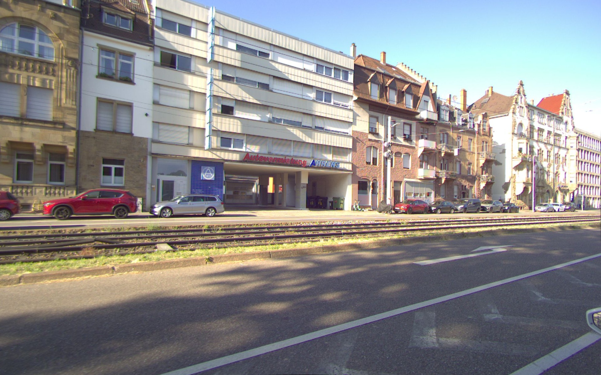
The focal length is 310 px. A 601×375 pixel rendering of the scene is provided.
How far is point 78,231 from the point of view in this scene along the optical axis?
10.4 meters

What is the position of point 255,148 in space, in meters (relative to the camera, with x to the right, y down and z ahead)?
(-4.24, -3.59, 27.66)

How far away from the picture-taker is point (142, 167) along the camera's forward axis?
892 inches

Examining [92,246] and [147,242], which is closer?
[92,246]

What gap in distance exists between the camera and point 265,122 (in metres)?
28.0

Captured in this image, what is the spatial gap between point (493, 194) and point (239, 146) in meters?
47.7

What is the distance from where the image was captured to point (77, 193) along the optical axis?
16.9 m

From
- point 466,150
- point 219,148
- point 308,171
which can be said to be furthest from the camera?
point 466,150

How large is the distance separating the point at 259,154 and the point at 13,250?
2074 cm

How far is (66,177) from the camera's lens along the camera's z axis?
65.9ft

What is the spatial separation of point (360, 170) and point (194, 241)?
27030 millimetres

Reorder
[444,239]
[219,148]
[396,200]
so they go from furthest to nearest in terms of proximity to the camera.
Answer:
[396,200]
[219,148]
[444,239]

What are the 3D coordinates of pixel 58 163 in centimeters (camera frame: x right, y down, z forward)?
(-1871, -194, 2361)

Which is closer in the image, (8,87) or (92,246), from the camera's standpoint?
(92,246)

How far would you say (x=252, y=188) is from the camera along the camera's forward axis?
46947 mm

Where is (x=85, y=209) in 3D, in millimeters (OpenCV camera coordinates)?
(-12047, 1049, 17100)

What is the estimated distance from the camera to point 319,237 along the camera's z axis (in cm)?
1011

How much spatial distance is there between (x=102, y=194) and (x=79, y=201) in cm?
112

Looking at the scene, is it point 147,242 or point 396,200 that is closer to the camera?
point 147,242

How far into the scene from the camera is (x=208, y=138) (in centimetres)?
2389

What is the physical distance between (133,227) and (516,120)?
2450 inches

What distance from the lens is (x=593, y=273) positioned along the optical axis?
5850 mm

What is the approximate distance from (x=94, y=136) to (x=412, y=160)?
110 ft
